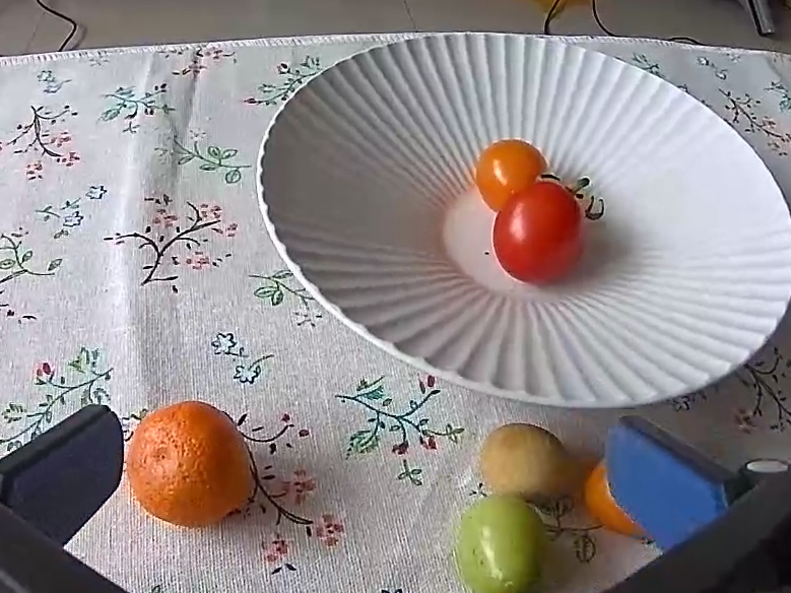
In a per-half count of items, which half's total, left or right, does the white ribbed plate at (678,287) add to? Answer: right
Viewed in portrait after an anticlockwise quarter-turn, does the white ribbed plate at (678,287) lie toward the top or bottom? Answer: top
